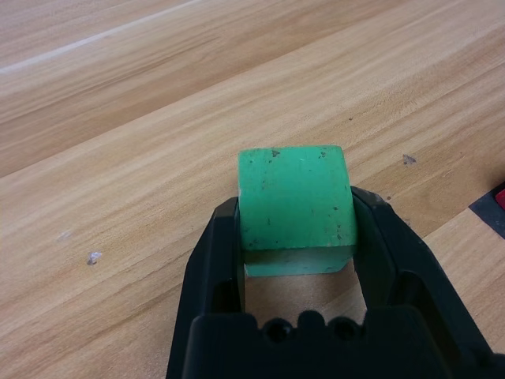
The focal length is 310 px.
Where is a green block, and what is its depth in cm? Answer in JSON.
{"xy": [295, 197], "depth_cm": 10.8}
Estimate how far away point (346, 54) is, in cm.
19.6
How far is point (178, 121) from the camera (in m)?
0.17
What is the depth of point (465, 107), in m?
0.17
